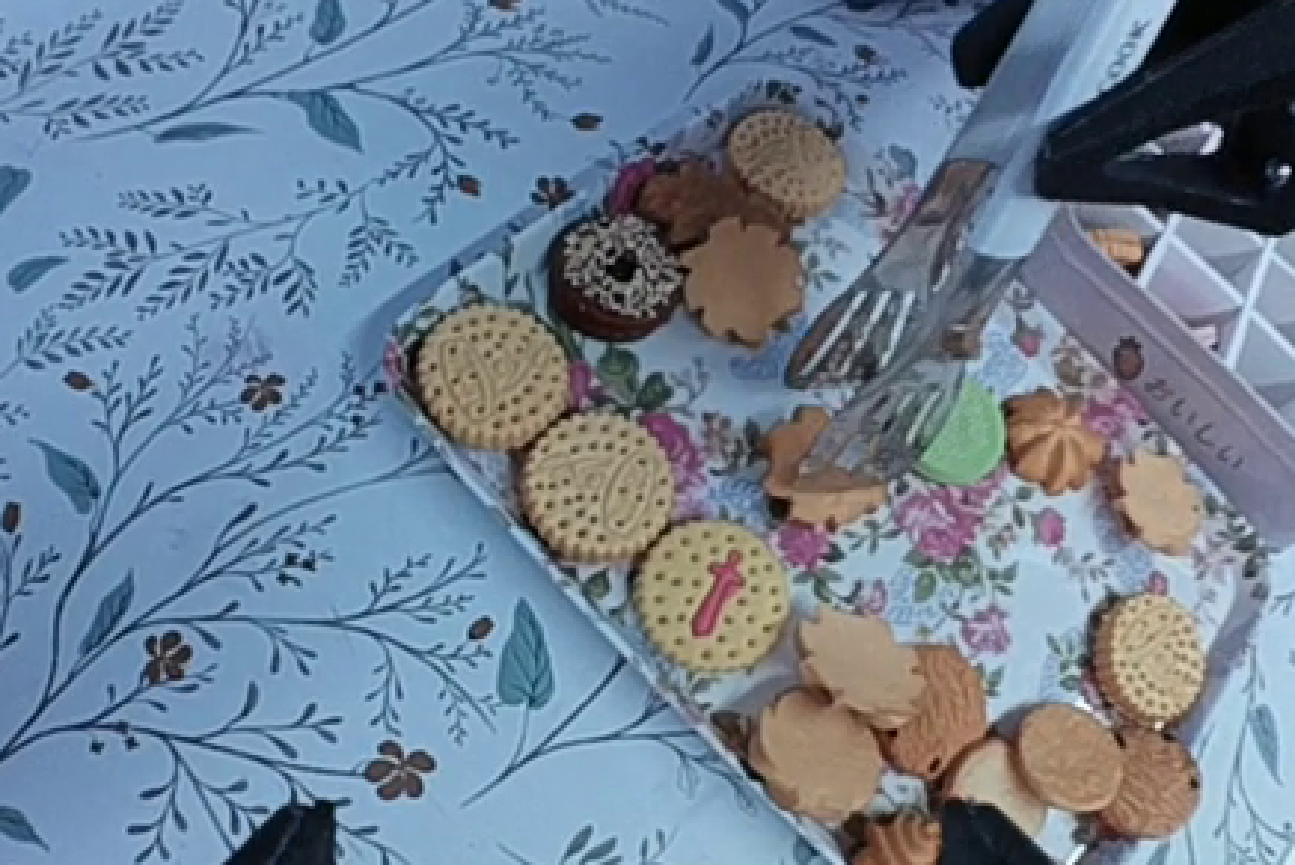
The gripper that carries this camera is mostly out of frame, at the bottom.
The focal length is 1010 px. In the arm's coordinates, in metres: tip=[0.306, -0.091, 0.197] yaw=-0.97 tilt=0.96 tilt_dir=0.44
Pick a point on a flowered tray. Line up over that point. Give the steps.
Flowered tray: pixel (996, 569)
Going straight down, the gripper lands at: (493, 848)
Error right in the picture ≈ 0.170 m
Error up in the picture ≈ 0.090 m
Picture right, in the arm's axes = (cos(yaw), sin(yaw)) = (cos(-0.97), sin(-0.97)) = (0.565, -0.825)
Picture up, in the arm's axes = (-sin(yaw), cos(yaw)) = (0.825, 0.565)
Move = error right * picture right + error up * picture up = 0.170 * (0.565, -0.825) + 0.090 * (0.825, 0.565) = (0.170, -0.089) m
Goal = tip + move = (0.306, -0.091) + (0.170, -0.089) = (0.476, -0.180) m
Distance to move = sqrt(0.170^2 + (-0.089)^2) = 0.192 m
Lined up already (within 0.02 m)? 0.192 >= 0.02, so no
